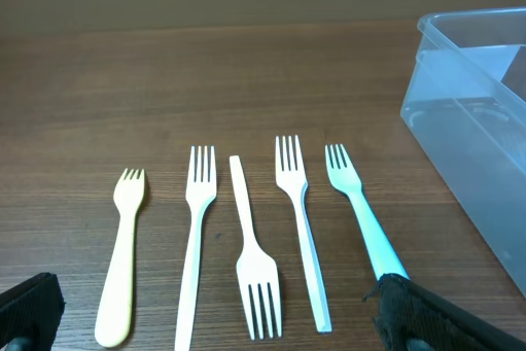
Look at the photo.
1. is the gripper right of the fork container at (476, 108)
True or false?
false
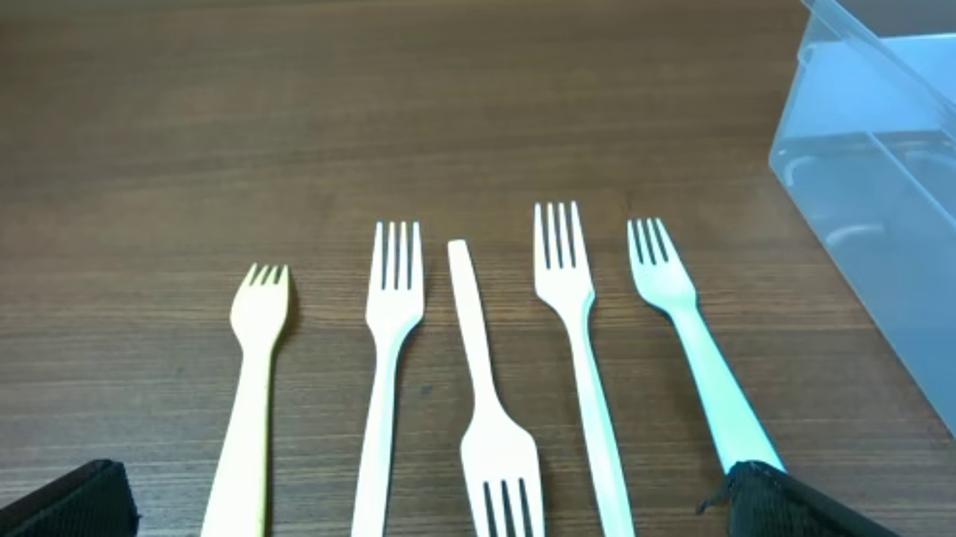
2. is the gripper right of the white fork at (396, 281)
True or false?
true
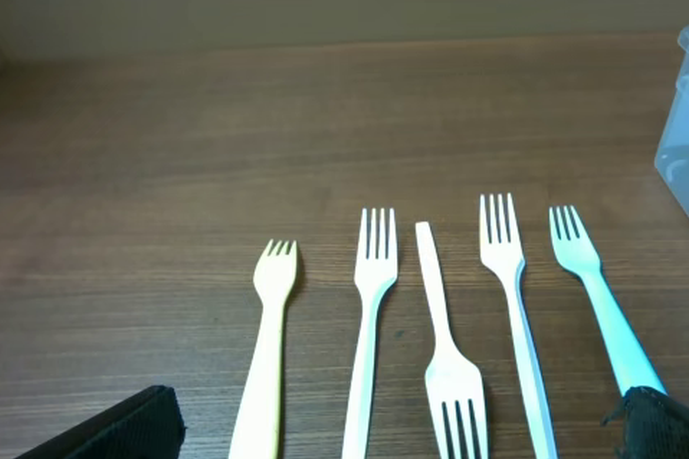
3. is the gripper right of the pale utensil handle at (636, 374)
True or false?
false
